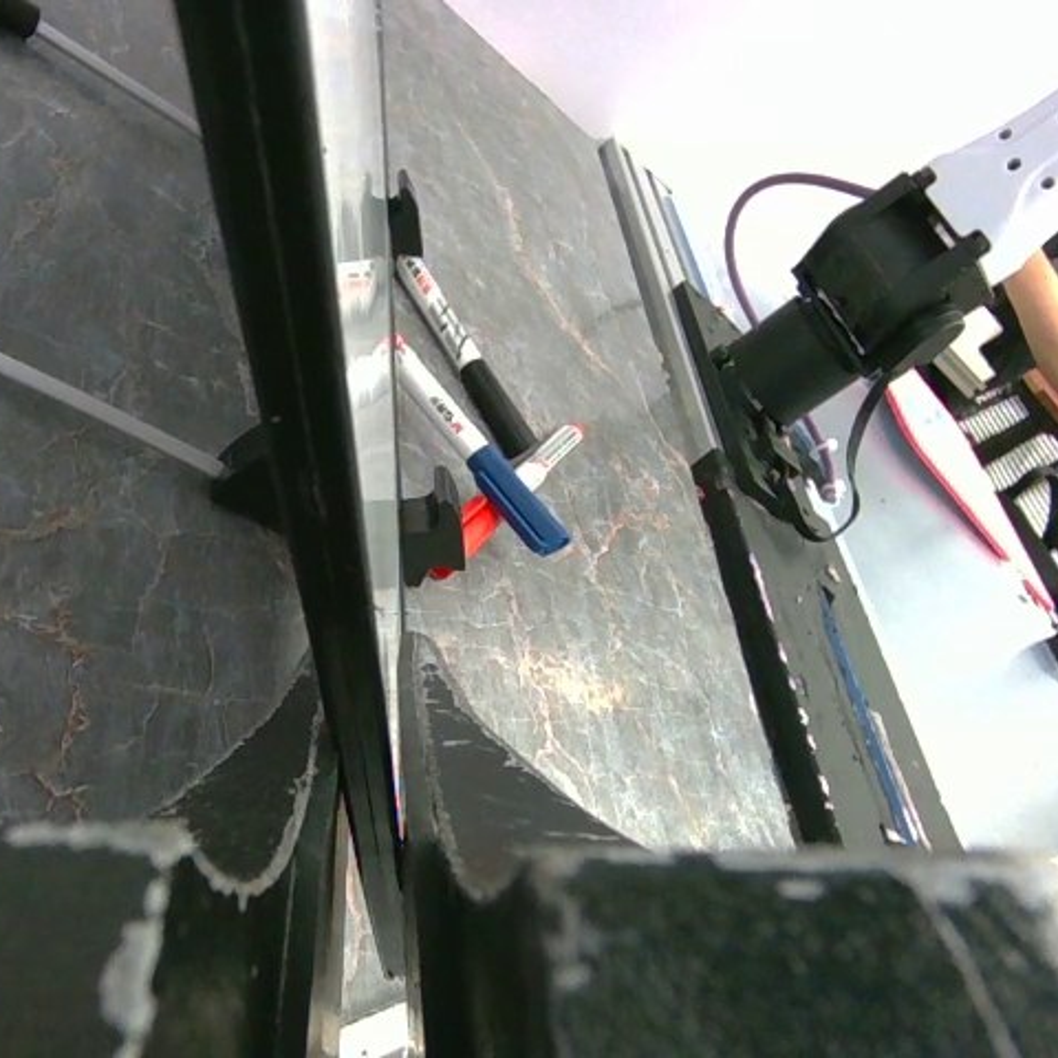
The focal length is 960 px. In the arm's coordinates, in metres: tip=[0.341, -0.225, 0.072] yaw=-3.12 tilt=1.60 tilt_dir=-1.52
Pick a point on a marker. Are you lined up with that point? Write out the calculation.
Marker: at (532, 519)
Where the gripper would land if lowered straight down: (178, 809)
Error right in the image ≈ 0.101 m
Error up in the image ≈ 0.124 m
Image right, in the arm's axes = (cos(yaw), sin(yaw)) = (cos(-3.12), sin(-3.12)) = (-1.000, -0.022)
Image up, in the arm's axes = (-sin(yaw), cos(yaw)) = (0.022, -1.000)
Move = error right × image right + error up × image up = 0.101 × (-1.000, -0.022) + 0.124 × (0.022, -1.000) = (-0.098, -0.126) m
Target = tip + move = (0.341, -0.225) + (-0.098, -0.126) = (0.243, -0.351) m
Distance to move = √((-0.098)² + (-0.126)²) = 0.160 m
Lined up (within 0.02 m)? 0.160 ≥ 0.02, so no
